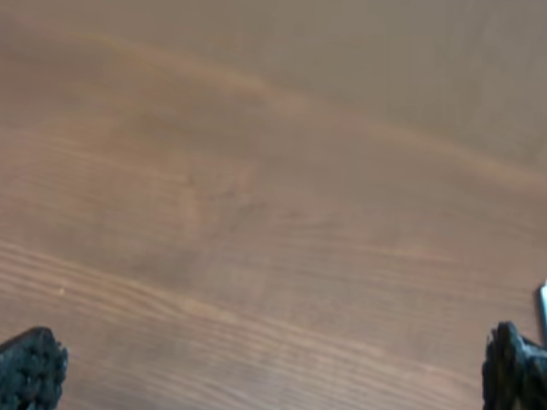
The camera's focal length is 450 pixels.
- Tell me how far into the scene the spot at (495, 30) sits, measured from the camera. Report lengths in mm. Just the number.
= 516
- How far back from the lens is the spot at (273, 132)? Report lengths in mm. Just the number.
= 465
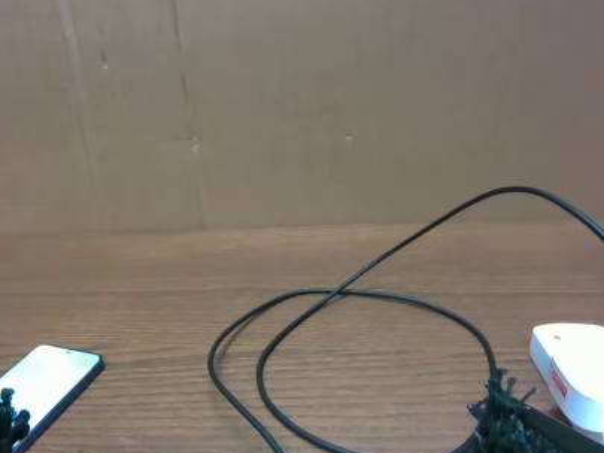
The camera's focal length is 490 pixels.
- Tell me how far into the scene the spot at (161, 446) sits, measured from the camera. Report lengths in mm. Just the number.
= 320
- How far back from the lens is the spot at (363, 81)? Report lengths in mm. Just the number.
= 580
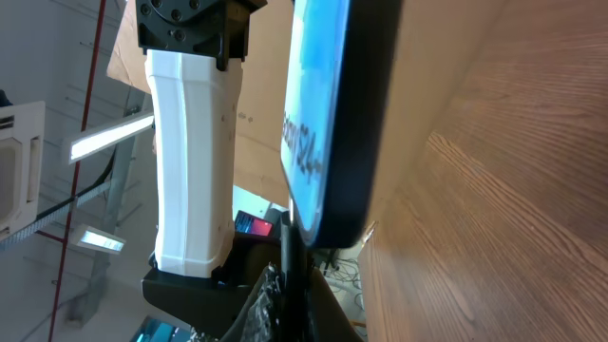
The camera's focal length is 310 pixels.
- Tell me how far into the scene the spot at (450, 146) sits, measured from the camera. Report lengths in mm. Just the number.
= 668
- How far back from the lens is the spot at (186, 284)? Report lengths in mm. Just the number.
= 262
